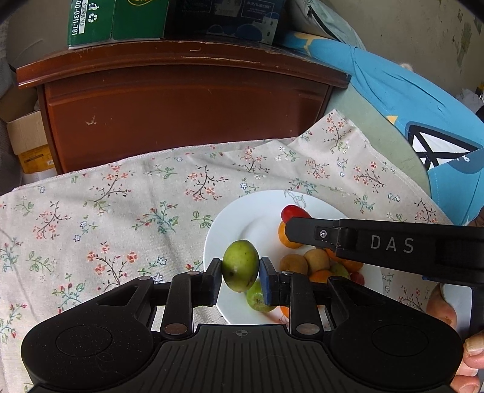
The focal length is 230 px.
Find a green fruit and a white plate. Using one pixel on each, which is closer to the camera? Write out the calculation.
Green fruit: pixel (241, 257), depth ≈ 14.1 cm
White plate: pixel (253, 217), depth ≈ 25.3 cm
Compare the depths: 14.1 < 25.3
Closer: green fruit
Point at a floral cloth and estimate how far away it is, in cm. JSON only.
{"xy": [79, 234], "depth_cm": 19.6}
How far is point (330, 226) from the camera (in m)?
0.127
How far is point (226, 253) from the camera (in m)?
0.147
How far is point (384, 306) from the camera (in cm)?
6.5
